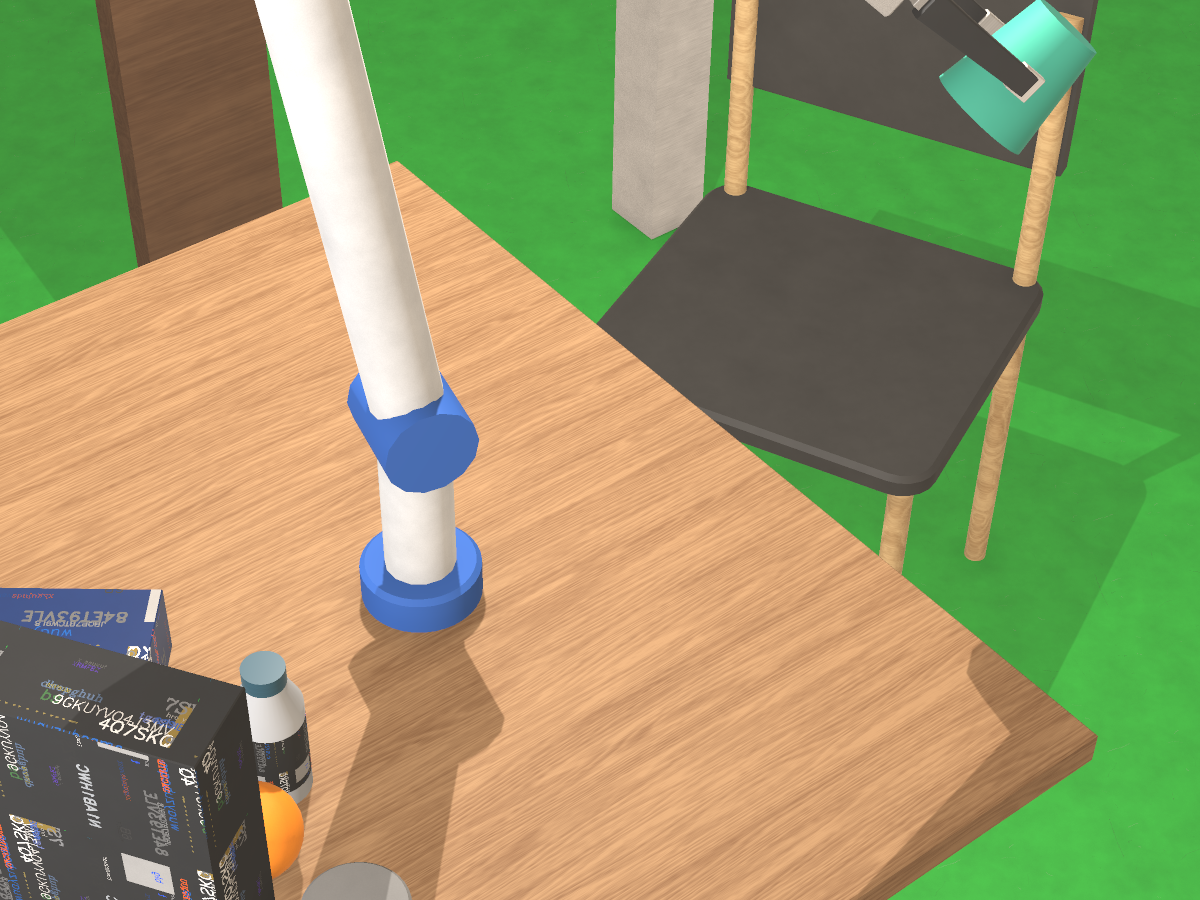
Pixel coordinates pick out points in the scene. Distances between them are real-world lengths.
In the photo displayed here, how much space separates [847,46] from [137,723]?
1581mm

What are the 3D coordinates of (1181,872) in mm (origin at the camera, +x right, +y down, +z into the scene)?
(672, 488, 2532)

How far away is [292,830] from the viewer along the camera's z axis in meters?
1.425

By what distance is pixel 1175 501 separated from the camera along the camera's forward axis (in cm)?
299.6

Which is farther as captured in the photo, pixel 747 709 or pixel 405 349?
pixel 747 709

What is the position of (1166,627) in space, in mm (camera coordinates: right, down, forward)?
(729, 228, 2820)

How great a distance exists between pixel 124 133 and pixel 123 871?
1.592 m

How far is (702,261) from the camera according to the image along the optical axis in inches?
103.29

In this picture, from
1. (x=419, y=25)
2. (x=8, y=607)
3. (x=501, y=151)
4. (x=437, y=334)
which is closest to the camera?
(x=8, y=607)

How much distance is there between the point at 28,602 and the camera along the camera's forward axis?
5.098ft

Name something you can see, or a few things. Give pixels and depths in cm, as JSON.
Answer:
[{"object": "cup", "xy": [1040, 51], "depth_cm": 153.9}]

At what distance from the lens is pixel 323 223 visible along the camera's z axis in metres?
1.381

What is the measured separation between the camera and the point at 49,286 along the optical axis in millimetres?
3313

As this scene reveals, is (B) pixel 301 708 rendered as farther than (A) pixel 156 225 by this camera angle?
No

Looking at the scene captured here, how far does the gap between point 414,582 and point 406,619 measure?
2.8 centimetres

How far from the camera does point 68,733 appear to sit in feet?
3.817

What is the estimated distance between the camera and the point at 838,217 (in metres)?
2.694

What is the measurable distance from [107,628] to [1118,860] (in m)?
1.427
